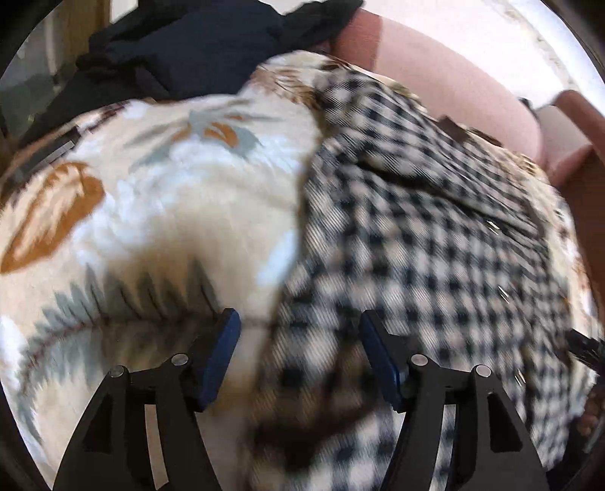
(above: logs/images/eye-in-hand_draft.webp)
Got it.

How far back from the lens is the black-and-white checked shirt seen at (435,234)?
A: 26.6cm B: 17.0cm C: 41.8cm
B
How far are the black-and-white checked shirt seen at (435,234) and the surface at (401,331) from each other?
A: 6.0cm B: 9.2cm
B
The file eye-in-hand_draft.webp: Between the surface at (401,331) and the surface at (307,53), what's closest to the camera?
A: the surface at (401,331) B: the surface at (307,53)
A
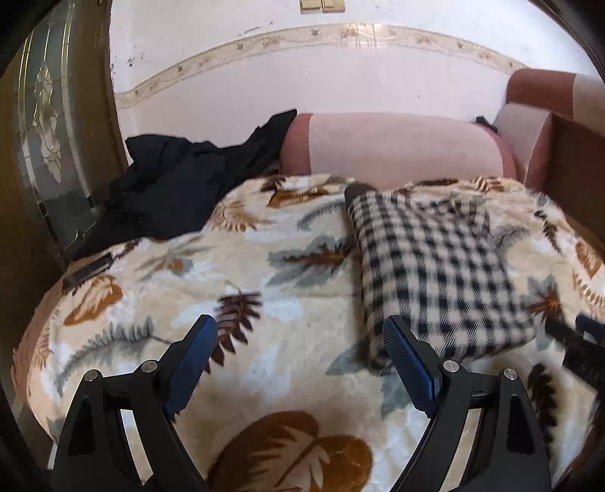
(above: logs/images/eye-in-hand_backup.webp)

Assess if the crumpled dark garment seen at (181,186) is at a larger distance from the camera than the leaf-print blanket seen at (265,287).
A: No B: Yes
B
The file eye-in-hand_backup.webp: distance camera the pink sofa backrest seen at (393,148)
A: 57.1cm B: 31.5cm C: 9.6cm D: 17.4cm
A
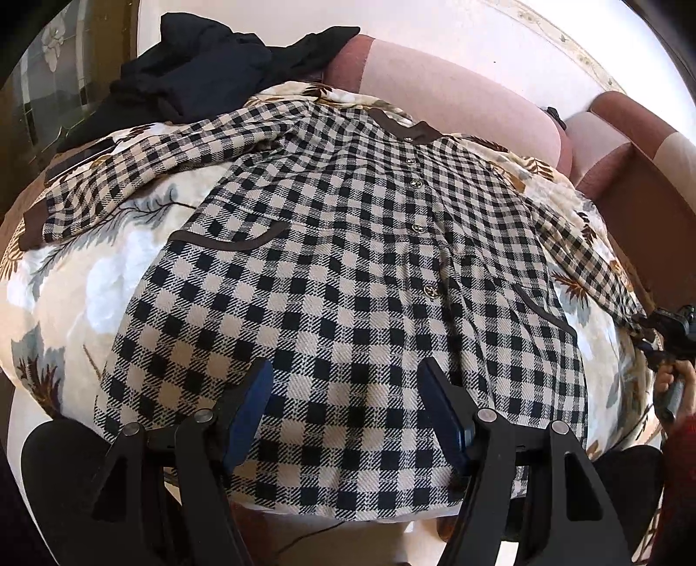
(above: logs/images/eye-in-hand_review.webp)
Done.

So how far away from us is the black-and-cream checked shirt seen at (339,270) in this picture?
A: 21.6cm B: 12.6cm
A
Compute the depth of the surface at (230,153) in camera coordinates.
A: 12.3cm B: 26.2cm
B
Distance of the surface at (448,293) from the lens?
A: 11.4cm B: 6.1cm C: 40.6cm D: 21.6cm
D
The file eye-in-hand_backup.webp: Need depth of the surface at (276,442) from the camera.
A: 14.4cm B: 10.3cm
A
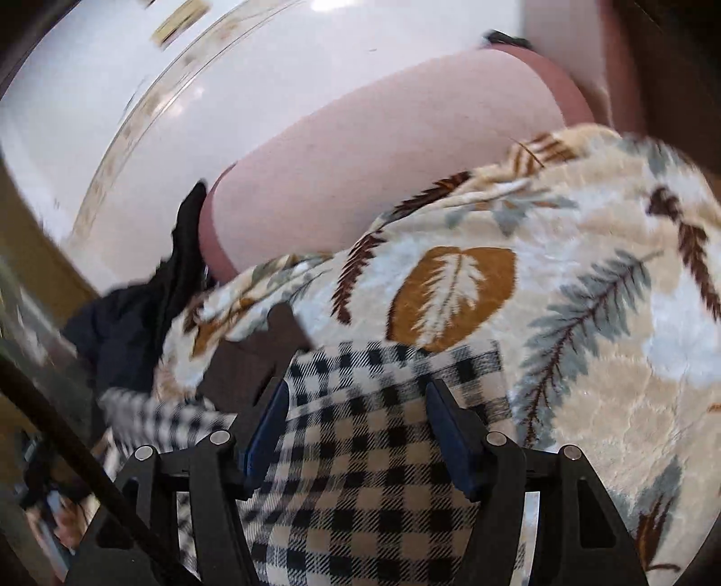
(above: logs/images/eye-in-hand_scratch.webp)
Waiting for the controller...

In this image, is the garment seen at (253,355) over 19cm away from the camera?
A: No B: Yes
B
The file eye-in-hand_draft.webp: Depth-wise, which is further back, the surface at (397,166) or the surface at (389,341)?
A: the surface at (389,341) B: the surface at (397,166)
B
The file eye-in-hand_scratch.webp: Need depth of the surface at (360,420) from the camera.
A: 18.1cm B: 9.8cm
A
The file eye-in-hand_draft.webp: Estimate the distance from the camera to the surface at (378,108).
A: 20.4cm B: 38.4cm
A
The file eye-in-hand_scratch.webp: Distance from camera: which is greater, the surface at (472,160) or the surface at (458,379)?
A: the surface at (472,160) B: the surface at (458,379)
A
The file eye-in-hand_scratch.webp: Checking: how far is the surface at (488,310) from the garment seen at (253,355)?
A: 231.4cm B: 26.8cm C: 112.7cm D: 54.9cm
B
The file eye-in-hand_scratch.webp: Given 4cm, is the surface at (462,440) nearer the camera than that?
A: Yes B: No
B
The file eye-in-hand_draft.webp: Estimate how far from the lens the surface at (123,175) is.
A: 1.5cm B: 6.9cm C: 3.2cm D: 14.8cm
D
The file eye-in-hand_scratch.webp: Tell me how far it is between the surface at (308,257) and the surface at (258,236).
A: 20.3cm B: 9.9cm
B
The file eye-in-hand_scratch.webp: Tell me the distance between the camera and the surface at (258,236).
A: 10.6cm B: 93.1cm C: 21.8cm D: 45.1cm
D
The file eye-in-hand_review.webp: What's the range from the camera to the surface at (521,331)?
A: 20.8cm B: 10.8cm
A
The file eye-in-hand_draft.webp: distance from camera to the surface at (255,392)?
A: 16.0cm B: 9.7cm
B
